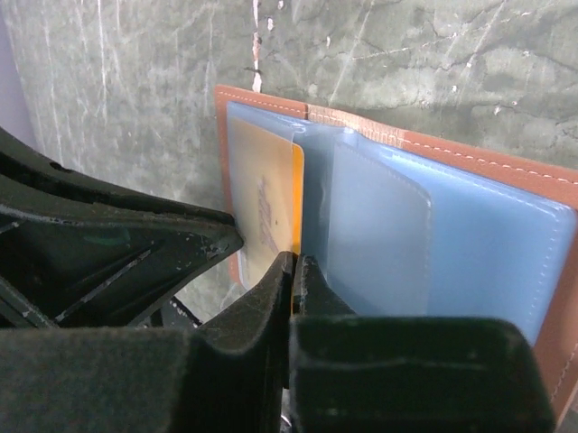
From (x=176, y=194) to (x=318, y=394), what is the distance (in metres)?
0.24

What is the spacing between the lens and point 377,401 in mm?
29

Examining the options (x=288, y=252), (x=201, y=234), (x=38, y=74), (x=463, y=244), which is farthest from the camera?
(x=38, y=74)

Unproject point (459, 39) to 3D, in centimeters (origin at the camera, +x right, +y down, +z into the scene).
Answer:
(4.3, -4.5, 9.6)

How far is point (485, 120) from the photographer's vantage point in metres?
0.10

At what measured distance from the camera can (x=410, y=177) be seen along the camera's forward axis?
0.363ft

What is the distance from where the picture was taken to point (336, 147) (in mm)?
131

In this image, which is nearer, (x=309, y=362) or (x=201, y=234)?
(x=309, y=362)

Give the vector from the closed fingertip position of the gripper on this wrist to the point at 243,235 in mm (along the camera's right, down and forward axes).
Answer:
(-25, -9, 38)

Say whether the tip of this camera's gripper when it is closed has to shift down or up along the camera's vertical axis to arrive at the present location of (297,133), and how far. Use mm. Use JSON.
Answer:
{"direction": "up", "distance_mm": 48}

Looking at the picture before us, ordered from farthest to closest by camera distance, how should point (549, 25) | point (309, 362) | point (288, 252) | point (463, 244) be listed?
point (288, 252), point (463, 244), point (549, 25), point (309, 362)

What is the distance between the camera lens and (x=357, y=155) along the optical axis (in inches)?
4.90

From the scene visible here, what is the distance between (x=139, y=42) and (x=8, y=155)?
112mm

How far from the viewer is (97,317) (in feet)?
0.55

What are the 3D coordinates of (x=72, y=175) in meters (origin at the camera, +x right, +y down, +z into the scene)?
(-0.092, -0.018, 0.172)

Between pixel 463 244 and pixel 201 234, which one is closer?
pixel 463 244

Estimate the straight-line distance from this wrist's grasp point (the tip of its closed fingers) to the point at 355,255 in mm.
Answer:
25

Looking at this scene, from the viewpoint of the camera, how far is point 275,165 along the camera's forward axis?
15.3cm

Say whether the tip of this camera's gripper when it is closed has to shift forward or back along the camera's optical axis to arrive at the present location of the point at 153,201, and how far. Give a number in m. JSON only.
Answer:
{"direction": "forward", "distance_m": 0.029}

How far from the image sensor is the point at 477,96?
0.10 meters

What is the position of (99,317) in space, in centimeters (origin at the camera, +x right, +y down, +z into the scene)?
(-7.8, 4.2, 16.8)

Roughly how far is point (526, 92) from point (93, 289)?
0.16 meters

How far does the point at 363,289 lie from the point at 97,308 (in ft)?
0.36

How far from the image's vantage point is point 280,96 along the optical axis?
153mm

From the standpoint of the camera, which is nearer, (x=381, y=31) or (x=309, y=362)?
(x=309, y=362)

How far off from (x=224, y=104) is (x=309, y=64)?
0.193 ft
